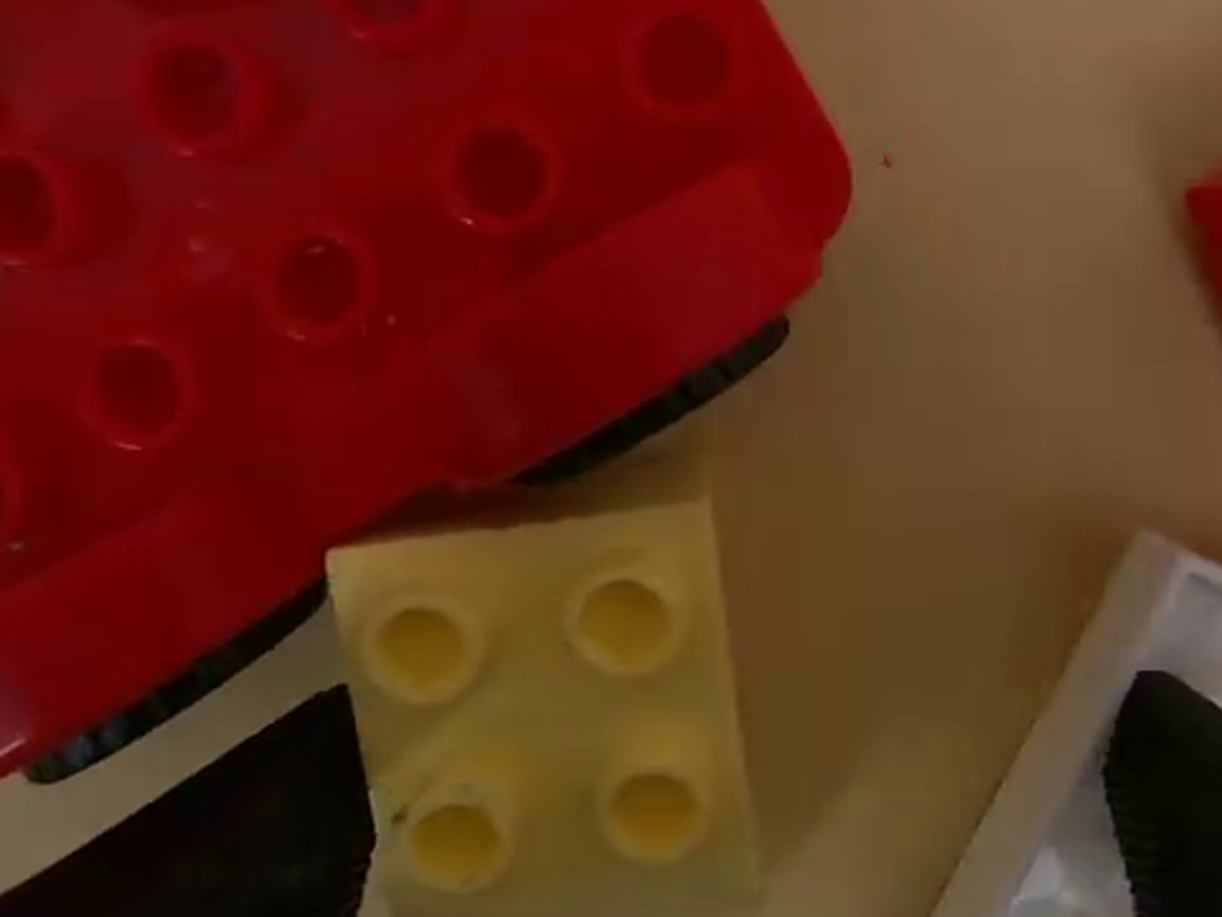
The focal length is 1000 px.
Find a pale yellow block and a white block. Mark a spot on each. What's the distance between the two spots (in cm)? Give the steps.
Pale yellow block: pixel (537, 656), depth ≈ 8.0 cm
White block: pixel (1035, 905), depth ≈ 9.9 cm
Gap across the image ≈ 5.5 cm
Depth gap = 9.9 - 8.0 = 1.9 cm
Straight-line distance = √(gap across the image² + depth gap²) = √(5.5² + 1.9²) = 5.8 cm
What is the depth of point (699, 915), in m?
0.083
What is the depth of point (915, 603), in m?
0.104
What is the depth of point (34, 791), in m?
0.103
